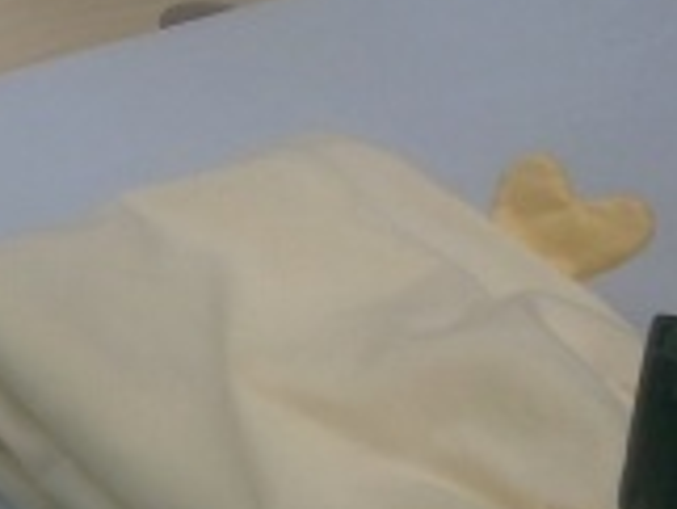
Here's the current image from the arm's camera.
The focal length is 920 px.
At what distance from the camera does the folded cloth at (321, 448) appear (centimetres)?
20.1 centimetres

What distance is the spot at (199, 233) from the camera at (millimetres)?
258 millimetres

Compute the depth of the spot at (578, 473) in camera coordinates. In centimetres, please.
18.8 centimetres

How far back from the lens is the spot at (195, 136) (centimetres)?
33.2 centimetres

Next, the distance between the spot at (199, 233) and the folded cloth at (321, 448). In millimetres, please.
83 millimetres

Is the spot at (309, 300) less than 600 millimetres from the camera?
yes

